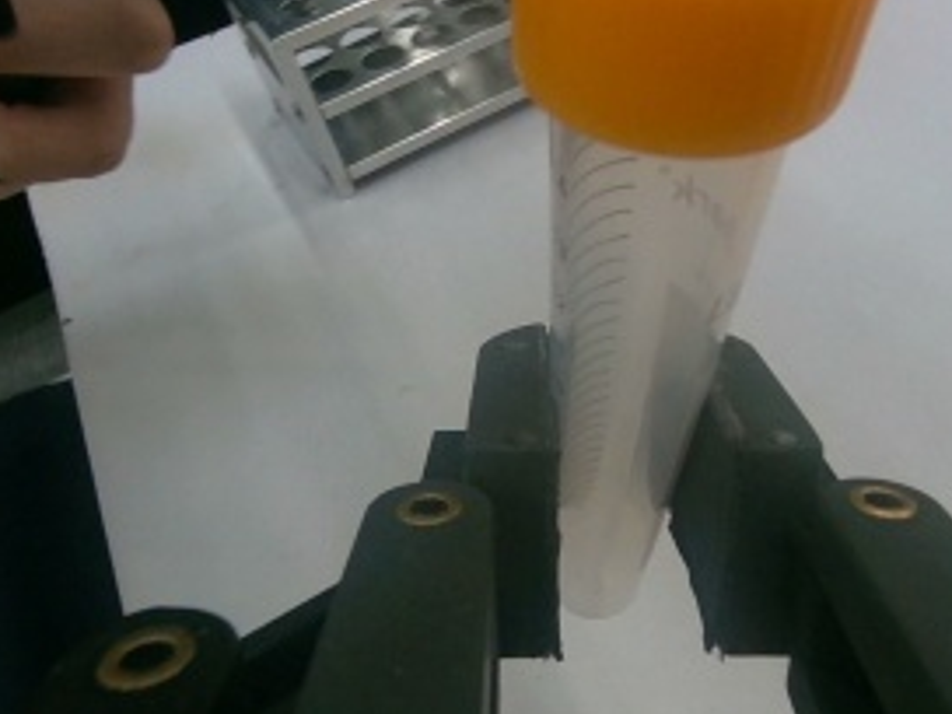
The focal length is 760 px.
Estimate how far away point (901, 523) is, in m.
0.071
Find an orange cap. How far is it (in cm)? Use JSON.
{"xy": [687, 68], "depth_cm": 4.7}
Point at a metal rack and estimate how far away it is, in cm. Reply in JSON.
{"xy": [379, 50], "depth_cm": 31.1}
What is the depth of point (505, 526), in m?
0.080
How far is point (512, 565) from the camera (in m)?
0.081
